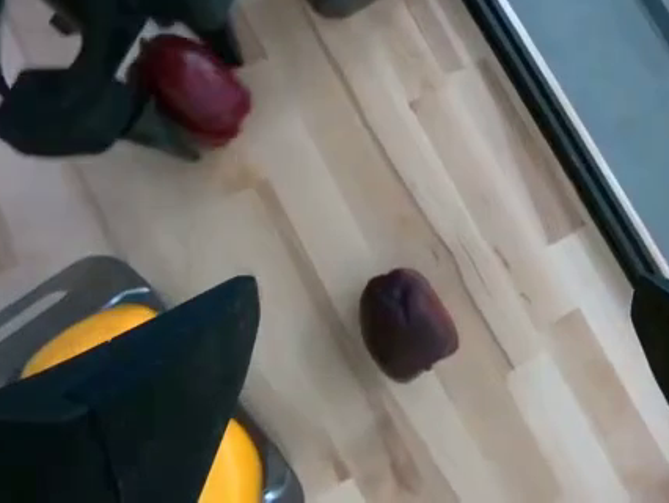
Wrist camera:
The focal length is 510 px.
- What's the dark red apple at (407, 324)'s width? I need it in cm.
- Approx. 6.0 centimeters.
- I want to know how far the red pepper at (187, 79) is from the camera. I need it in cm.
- Approx. 29.8 centimeters.
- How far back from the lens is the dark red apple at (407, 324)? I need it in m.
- Approx. 0.337 meters.
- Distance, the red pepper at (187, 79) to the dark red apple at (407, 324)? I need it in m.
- Approx. 0.202 meters.
